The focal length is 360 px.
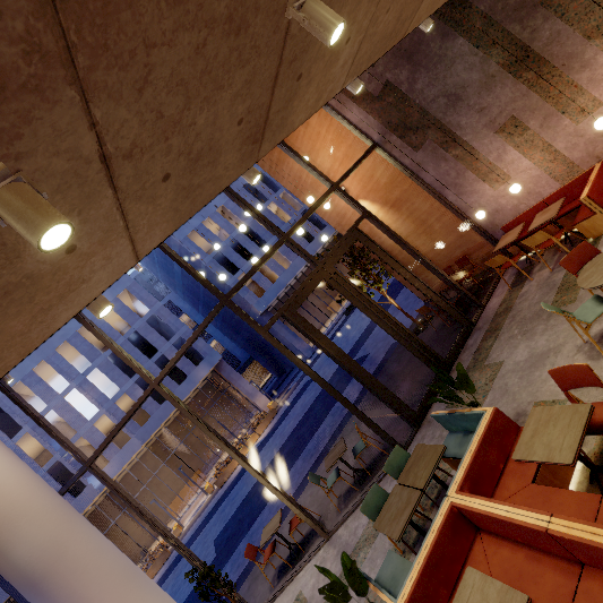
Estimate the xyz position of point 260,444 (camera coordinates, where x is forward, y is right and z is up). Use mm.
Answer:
(23066, -2659, -9076)

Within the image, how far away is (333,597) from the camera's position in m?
3.79

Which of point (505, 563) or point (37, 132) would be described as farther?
point (505, 563)

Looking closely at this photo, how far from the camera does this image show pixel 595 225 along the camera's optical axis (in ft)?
22.5

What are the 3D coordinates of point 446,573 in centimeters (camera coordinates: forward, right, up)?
(371, 142, -269)

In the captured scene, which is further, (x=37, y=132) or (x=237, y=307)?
(x=237, y=307)

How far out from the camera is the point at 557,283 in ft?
22.9

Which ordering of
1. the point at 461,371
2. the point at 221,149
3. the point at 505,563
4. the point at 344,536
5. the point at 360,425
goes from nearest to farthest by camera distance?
the point at 221,149, the point at 505,563, the point at 461,371, the point at 344,536, the point at 360,425

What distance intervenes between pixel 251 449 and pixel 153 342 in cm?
1205

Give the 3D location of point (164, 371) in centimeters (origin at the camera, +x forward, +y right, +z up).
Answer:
(717, -278, -141)

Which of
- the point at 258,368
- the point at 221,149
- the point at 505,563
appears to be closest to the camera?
the point at 221,149

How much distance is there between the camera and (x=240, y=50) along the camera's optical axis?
6.79 feet

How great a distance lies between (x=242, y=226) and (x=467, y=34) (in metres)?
5.87

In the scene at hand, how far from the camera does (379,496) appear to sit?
17.6 ft

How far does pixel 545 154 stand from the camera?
7.60 m

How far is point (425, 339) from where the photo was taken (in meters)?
10.6

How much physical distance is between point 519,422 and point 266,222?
19.1 feet

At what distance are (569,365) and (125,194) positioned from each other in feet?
14.5

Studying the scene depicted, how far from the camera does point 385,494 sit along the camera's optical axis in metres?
5.37

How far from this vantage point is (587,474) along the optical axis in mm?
3919

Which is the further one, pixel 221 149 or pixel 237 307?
pixel 237 307

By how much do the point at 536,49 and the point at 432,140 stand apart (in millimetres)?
2542

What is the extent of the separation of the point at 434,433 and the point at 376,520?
241 centimetres
